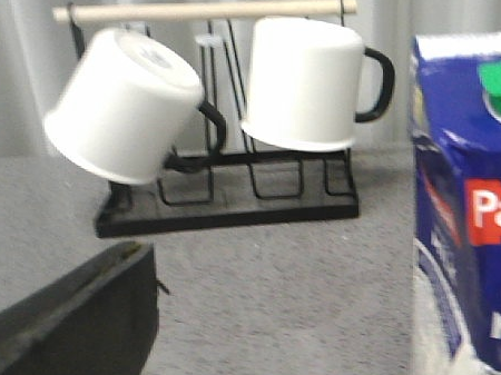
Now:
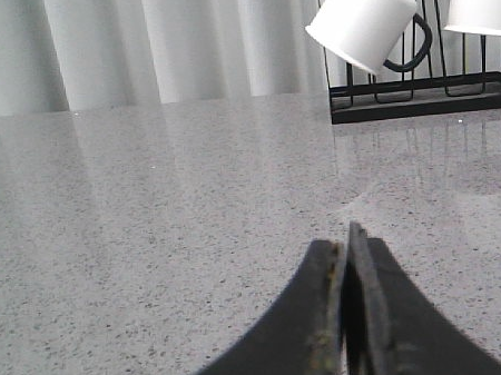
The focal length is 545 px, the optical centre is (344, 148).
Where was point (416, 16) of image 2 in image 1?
[205, 104]
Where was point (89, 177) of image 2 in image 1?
out of view
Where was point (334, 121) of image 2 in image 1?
[101, 235]
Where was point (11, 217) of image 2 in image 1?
out of view
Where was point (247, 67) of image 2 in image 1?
[37, 120]
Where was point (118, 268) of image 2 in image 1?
out of view
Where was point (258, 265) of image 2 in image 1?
out of view
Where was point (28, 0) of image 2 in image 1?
out of view
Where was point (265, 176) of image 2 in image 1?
out of view
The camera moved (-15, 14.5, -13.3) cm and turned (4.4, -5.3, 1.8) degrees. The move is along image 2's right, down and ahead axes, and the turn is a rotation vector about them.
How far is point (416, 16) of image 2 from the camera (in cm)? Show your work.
Match in image 1: (205, 104)
Lens distortion: small
With the camera's turn undone = (205, 104) rotated by (-4.4, 5.3, -1.8) degrees = (257, 150)
Shift in x = 257 - 416 = -159 px
Pixels from centre = 257 - 344 = -87 px
Depth = (focal length * move right - pixels from centre * move ahead) / shift = (545 * (-15) - (-87) * (-13.3)) / (-159) = (-8175 - 1157.1) / (-159) = -9332.1 / (-159) = 58.7 cm
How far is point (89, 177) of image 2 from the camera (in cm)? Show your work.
Match in image 1: out of view, so can't triangulate
Depth ~ 51.9 cm
